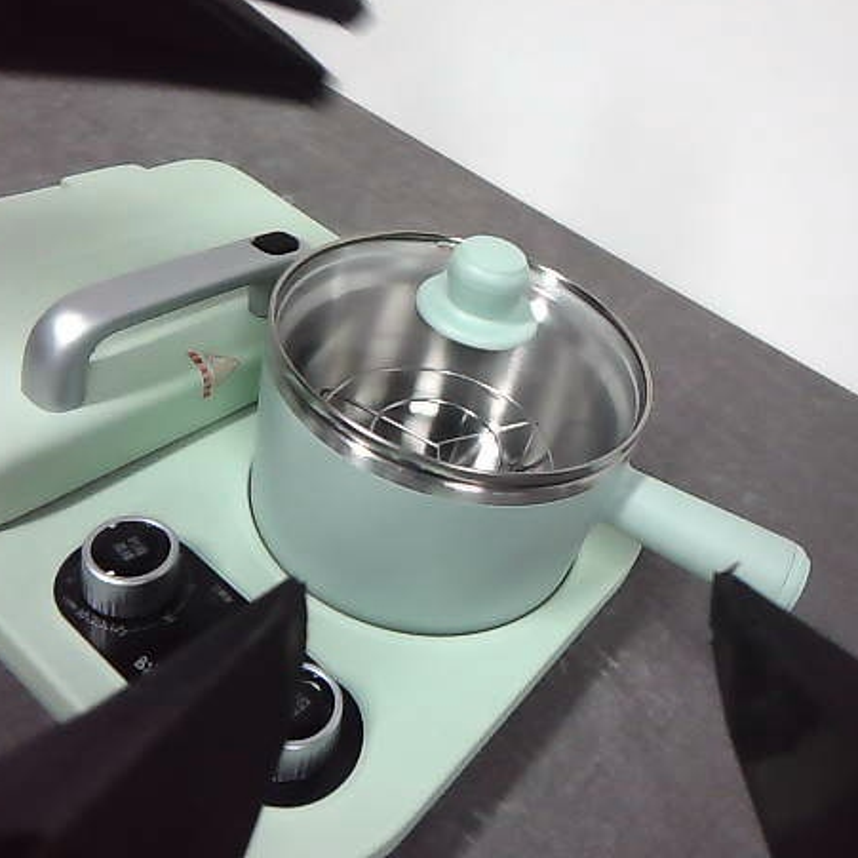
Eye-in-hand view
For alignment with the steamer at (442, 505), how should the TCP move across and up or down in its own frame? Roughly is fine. Go 1 in to the left and 3 in down.
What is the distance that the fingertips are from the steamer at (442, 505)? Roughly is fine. Estimated at 7 in.
